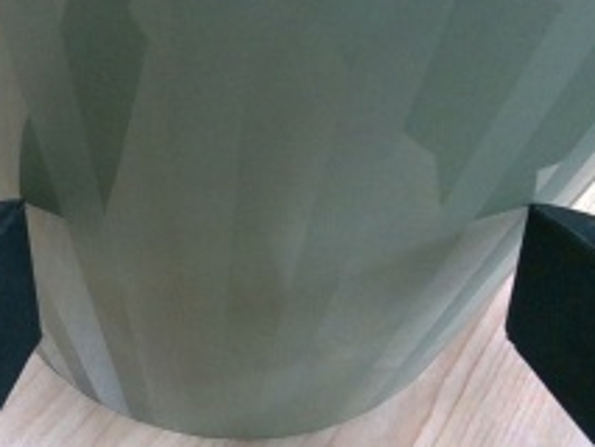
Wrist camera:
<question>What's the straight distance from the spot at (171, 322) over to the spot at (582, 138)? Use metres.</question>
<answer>0.08 m.</answer>
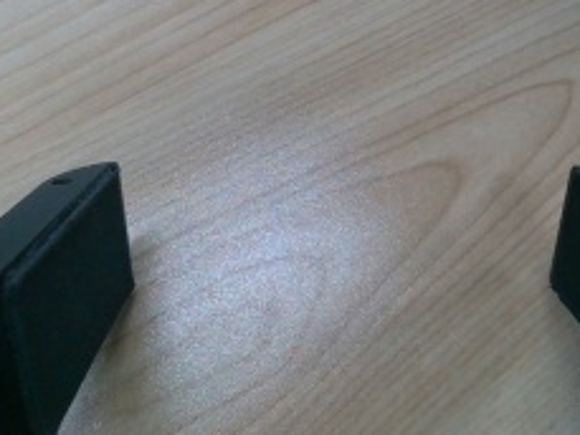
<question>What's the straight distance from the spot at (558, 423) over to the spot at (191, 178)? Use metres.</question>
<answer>0.08 m.</answer>
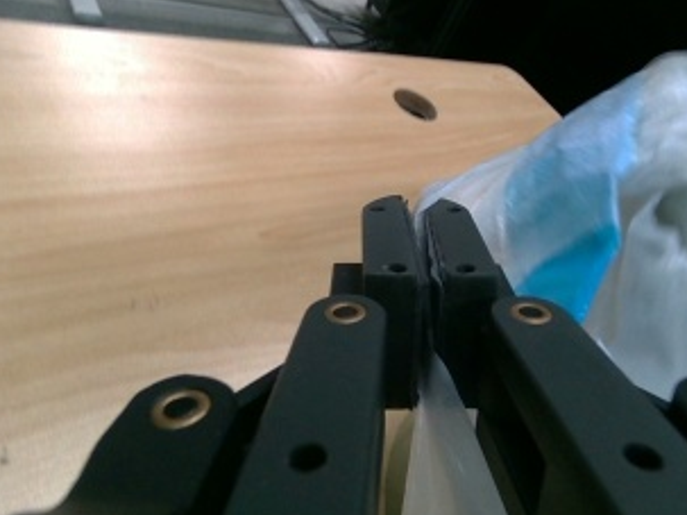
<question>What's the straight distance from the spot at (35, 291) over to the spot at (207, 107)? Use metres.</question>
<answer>0.18 m.</answer>
